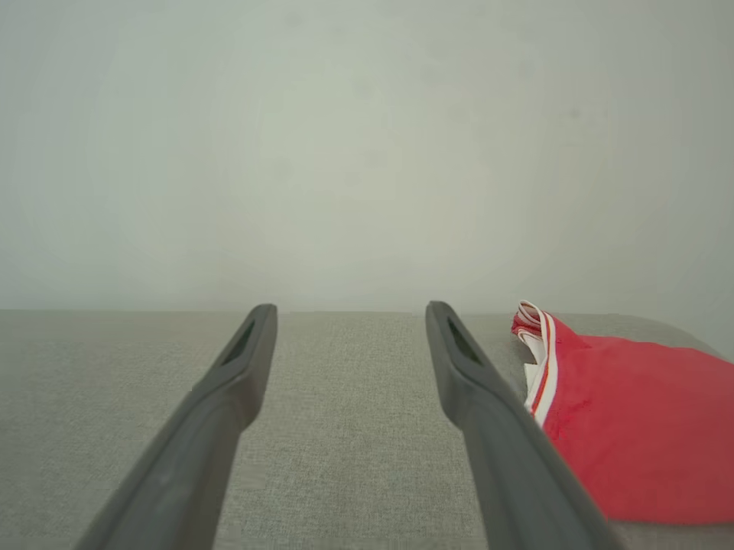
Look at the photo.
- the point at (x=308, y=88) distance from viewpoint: 481 mm
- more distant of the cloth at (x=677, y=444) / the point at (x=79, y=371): The point at (x=79, y=371)
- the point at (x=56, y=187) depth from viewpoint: 556 mm
